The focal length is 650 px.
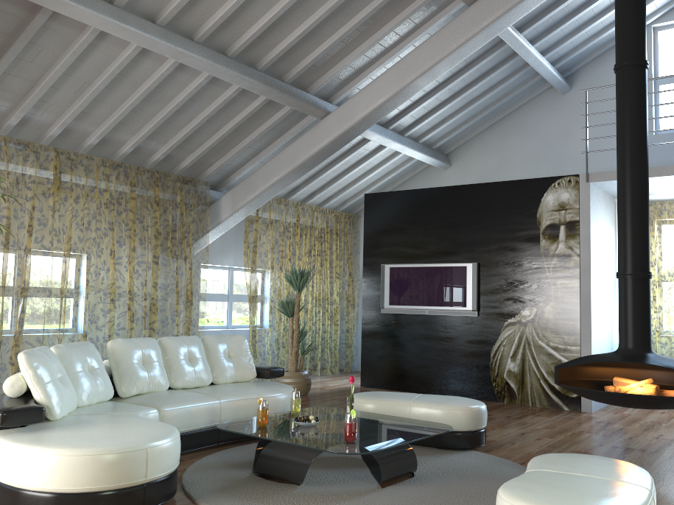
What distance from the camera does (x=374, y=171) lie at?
973 centimetres

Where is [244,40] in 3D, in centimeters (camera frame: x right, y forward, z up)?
(-87, 609, 198)

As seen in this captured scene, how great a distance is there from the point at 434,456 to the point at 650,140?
5.81m

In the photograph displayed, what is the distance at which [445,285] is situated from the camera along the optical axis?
808 centimetres

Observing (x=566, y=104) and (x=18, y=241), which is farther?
(x=18, y=241)

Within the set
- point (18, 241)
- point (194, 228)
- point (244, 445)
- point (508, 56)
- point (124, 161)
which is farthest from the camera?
point (194, 228)

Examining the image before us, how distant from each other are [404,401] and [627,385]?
1.67 metres

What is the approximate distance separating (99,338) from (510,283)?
23.2ft

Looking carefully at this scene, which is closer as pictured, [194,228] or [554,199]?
[554,199]

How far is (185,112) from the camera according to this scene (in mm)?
6873

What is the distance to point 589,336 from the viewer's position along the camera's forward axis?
23.4ft

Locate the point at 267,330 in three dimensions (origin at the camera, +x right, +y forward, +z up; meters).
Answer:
(-1.52, 14.36, -1.72)

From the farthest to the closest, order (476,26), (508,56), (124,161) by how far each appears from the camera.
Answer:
(508,56) > (124,161) > (476,26)

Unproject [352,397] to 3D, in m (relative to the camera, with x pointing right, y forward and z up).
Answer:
(0.10, 4.31, -0.95)

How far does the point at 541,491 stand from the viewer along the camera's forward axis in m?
2.67

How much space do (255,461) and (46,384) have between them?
1405 mm

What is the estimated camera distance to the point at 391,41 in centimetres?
703

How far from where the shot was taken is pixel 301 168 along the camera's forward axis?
7.67m

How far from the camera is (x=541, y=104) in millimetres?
9330

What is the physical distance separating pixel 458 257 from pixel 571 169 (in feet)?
7.57

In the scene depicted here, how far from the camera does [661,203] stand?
13066mm

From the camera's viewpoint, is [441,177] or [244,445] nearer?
[244,445]

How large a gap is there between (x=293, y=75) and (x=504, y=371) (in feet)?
13.5
